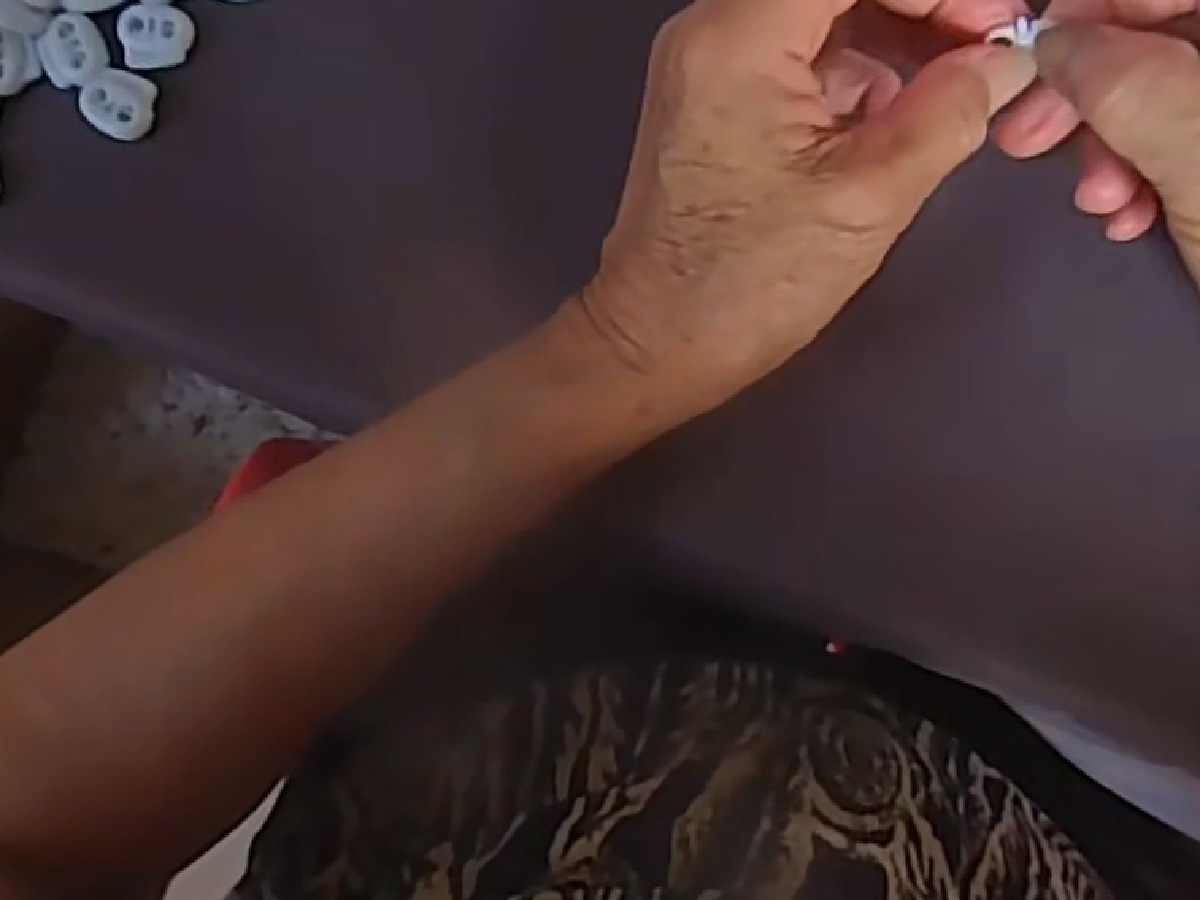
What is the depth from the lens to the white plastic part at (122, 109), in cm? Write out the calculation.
Opposite edges: (76, 103), (156, 103)
Real span across the line of sight ≈ 2.4 cm
Span in pixels = 156 - 76 = 80 px
Focal length ≈ 1080 px
Distance from the camera = focal length × real span / span in pixels = 1080 × 2.4 / 80 = 32.4 cm
